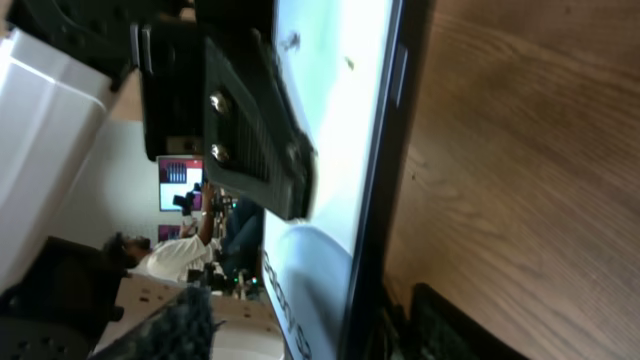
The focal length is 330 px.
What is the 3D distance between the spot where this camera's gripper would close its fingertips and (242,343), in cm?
27.5

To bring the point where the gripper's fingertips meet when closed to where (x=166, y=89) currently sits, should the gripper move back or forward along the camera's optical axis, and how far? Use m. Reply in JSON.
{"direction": "forward", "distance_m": 0.040}

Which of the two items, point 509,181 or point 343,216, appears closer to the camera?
point 343,216

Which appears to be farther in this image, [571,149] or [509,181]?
[509,181]

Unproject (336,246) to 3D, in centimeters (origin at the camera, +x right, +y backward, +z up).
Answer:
(0.5, -7.7, -1.6)

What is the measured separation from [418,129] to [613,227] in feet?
0.779

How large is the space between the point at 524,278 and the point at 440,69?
0.251 m

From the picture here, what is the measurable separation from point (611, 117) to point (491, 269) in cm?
16.4

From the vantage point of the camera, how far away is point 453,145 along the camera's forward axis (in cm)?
37.1

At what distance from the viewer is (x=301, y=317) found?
0.101 m

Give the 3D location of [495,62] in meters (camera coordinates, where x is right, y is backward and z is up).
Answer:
(0.179, -0.322, 0.116)

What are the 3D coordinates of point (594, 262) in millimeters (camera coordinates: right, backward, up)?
(205, -237, -62)

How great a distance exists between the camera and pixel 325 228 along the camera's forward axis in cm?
8.2

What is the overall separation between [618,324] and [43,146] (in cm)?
39.9

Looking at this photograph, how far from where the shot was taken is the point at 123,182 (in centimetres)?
374.7

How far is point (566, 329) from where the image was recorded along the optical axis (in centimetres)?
25.2

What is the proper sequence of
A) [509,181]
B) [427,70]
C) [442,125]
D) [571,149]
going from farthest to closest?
[427,70]
[442,125]
[509,181]
[571,149]

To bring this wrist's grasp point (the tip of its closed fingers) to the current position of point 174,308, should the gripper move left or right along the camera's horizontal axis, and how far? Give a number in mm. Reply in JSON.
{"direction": "left", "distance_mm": 32}

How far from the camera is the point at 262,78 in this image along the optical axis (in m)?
0.101

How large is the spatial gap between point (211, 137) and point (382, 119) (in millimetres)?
87

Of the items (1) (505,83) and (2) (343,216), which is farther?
(1) (505,83)

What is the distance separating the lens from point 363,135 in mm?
65

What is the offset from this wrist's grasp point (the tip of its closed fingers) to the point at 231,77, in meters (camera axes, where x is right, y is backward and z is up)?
(-0.027, -0.006, 0.066)

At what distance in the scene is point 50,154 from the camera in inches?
8.03

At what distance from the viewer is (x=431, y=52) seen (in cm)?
41.1

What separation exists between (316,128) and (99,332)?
0.281 metres

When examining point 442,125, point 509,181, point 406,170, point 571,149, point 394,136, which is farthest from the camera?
point 406,170
